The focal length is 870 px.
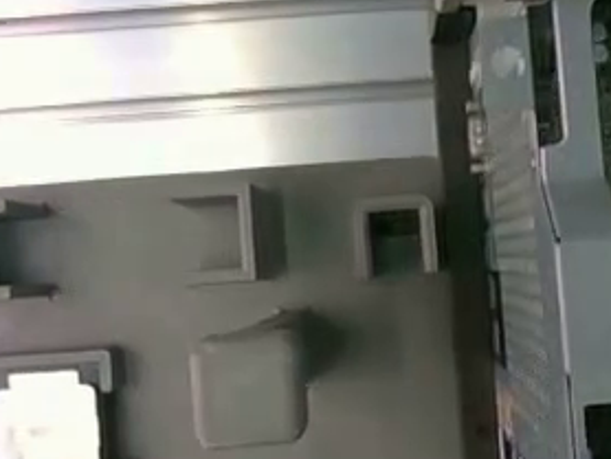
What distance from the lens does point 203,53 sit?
38.4 centimetres

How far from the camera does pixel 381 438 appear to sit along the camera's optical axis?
365mm

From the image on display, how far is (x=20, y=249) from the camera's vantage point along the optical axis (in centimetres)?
38.2

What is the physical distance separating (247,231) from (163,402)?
0.295ft

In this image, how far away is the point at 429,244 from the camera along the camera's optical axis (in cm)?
33.0

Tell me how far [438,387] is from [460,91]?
0.12 metres

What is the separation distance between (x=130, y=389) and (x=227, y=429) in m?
0.15

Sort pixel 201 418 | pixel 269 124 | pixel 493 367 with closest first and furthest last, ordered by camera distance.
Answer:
pixel 201 418
pixel 493 367
pixel 269 124

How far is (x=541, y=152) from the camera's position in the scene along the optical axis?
0.22 m

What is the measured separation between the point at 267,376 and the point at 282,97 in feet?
0.58

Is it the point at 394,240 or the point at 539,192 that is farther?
the point at 394,240

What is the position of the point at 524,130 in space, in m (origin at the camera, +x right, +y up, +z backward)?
(0.060, 0.027, -0.235)

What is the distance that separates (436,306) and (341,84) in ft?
0.34

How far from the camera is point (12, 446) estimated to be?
1.196 ft

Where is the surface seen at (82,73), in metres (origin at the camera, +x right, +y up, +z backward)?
(-0.095, 0.068, -0.389)

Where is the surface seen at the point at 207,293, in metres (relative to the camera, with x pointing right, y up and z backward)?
(-0.040, -0.027, -0.374)

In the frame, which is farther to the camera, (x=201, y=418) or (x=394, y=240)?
(x=394, y=240)

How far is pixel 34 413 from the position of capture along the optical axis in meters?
0.36

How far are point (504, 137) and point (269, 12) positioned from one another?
0.15 m

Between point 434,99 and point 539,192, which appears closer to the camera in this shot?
point 539,192

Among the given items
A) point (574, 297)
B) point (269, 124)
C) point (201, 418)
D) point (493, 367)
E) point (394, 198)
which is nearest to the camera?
point (574, 297)

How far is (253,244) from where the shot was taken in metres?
0.34

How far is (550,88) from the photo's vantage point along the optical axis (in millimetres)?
218
